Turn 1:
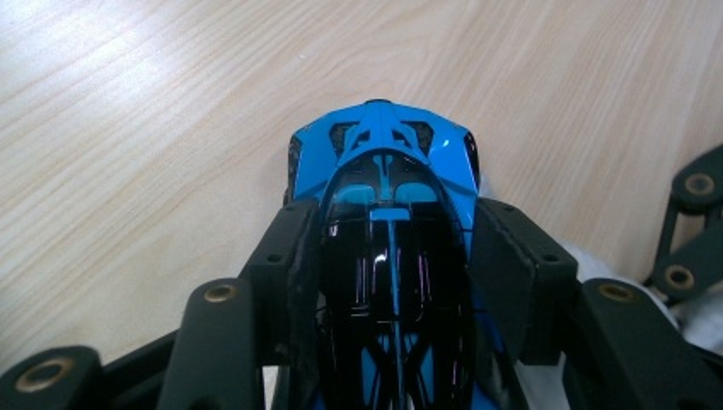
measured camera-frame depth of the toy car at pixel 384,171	11.4 cm.
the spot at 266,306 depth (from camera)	7.0 cm.
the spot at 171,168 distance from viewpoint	15.3 cm.
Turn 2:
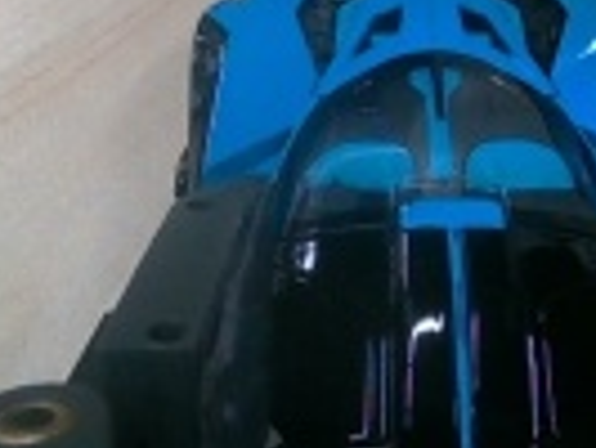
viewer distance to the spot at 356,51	12.3 cm.
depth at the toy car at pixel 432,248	9.1 cm.
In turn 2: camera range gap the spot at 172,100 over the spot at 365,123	4.6 cm.
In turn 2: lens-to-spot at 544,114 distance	11.2 cm.
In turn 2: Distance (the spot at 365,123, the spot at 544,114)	2.1 cm.
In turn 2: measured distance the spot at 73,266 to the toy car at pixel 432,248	7.0 cm.
